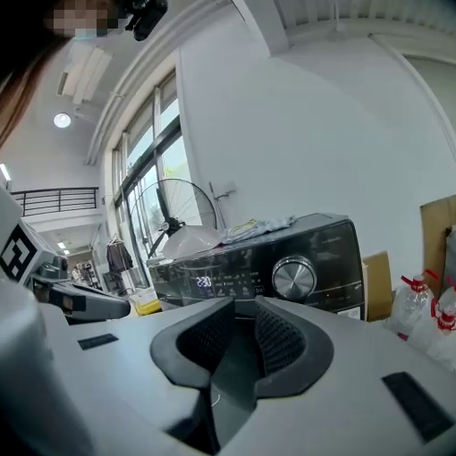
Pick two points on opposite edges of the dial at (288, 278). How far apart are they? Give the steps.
Physical size ≈ 6.5 cm
Edges: (272, 278), (316, 278)
Size in the image = 316 - 272 = 44 px
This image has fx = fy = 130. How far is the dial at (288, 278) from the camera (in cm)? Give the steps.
Distance from the camera = focal length × physical size / size in the image = 130 × 6.5 / 44 = 19.2 cm
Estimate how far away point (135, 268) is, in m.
2.486
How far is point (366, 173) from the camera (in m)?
0.674
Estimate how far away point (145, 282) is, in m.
2.391
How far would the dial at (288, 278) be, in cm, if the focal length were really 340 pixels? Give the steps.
Distance from the camera = focal length × physical size / size in the image = 340 × 6.5 / 44 = 50.2 cm
